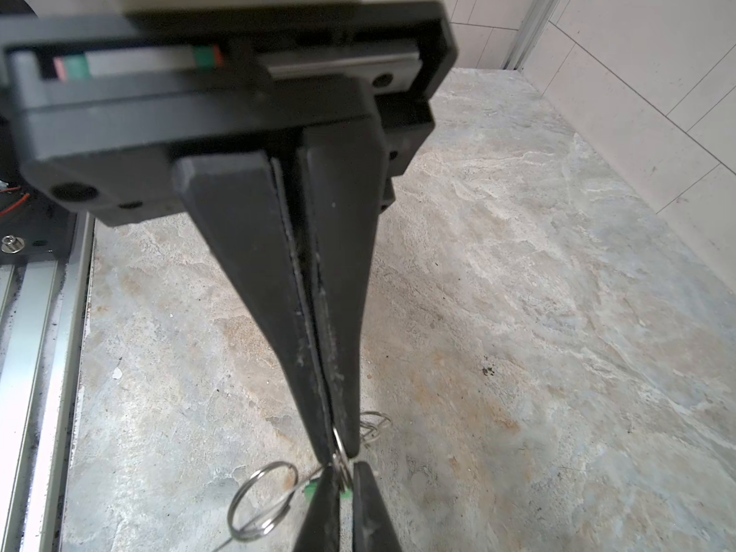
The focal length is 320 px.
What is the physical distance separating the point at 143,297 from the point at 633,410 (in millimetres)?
450

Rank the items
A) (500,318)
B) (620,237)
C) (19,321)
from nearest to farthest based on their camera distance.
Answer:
1. (19,321)
2. (500,318)
3. (620,237)

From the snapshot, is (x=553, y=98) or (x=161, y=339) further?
(x=553, y=98)

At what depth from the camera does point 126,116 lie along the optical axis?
0.058 m

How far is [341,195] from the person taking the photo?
0.233 feet

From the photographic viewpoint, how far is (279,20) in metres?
0.069

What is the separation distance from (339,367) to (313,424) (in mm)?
16

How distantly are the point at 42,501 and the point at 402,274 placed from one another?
314 mm

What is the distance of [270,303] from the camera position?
0.071 meters

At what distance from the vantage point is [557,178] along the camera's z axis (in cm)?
50.7

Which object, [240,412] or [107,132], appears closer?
[107,132]

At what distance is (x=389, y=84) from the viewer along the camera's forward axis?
94 millimetres

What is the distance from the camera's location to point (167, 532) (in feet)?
0.588

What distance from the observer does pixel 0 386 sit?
200mm

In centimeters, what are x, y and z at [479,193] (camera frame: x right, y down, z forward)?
(14.4, -9.9, 44.6)

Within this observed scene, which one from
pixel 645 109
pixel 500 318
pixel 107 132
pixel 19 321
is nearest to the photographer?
pixel 107 132

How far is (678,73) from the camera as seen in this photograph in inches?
20.22

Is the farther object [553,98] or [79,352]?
[553,98]

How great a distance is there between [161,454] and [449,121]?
1.776 ft

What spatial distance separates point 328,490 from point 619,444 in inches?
12.83

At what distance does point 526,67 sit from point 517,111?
18.9cm

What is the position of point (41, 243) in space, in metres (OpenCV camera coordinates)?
(-0.277, -0.027, 0.252)

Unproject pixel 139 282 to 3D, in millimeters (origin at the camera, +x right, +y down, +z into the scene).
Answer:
(-200, 5, 265)
